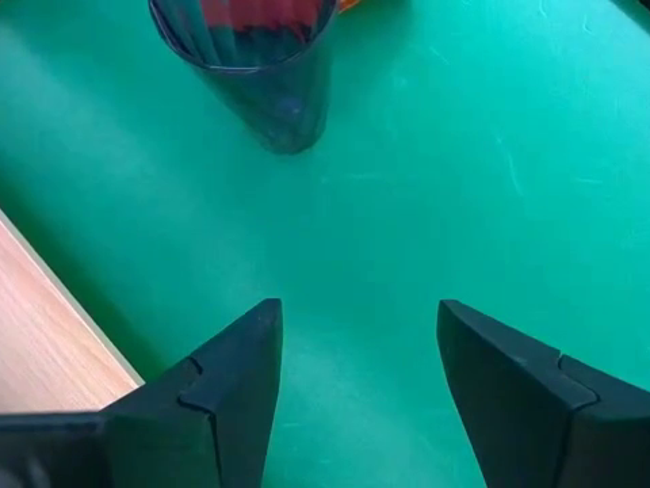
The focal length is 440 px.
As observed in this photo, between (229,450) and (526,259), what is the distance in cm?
31.8

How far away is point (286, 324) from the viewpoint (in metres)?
0.340

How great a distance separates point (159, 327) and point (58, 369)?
7.2 cm

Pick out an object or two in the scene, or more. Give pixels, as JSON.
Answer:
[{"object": "purple cup", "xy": [259, 68]}]

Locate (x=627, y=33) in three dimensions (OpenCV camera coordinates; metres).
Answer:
(0.249, -0.173, 0.355)

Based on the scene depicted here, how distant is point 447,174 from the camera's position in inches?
13.73

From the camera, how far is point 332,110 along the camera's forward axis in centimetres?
36.3

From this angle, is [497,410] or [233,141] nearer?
[497,410]

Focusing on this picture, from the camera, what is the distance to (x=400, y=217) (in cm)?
34.7

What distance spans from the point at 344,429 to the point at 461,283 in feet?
0.460

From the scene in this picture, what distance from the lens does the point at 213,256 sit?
0.352m

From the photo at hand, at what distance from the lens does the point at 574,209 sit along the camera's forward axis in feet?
1.110

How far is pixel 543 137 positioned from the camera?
1.141 ft

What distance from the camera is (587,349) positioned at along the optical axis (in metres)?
0.323

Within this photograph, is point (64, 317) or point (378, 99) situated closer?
point (64, 317)

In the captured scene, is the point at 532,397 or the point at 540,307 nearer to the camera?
the point at 532,397

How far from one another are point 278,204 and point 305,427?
0.567ft

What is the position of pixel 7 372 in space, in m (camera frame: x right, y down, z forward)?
(-0.216, 0.087, 0.300)
